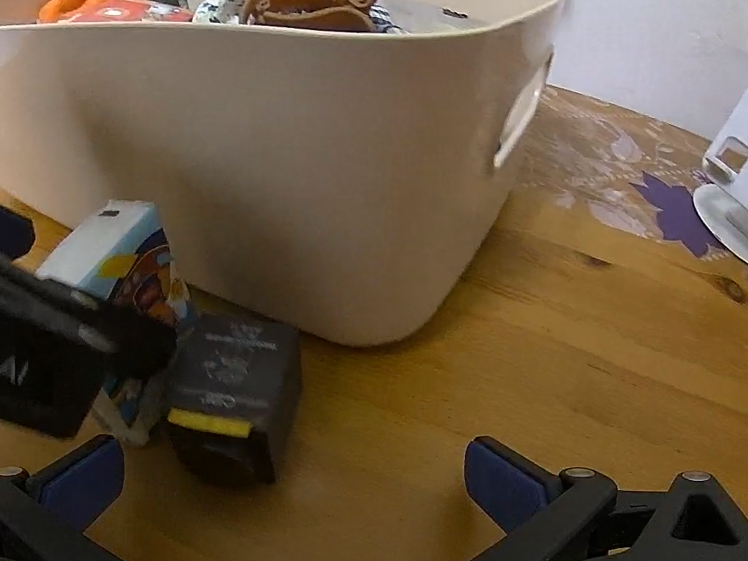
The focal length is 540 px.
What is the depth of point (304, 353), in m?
0.200
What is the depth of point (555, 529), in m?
0.071
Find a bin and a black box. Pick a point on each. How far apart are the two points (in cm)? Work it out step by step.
Bin: pixel (270, 159), depth ≈ 13.9 cm
Black box: pixel (233, 380), depth ≈ 15.3 cm
Gap across the image ≈ 6.1 cm
Depth gap = 15.3 − 13.9 = 1.4 cm
Total distance = √(gap across the image² + depth gap²) = √(6.1² + 1.4²) = 6.3 cm
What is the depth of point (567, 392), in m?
0.182
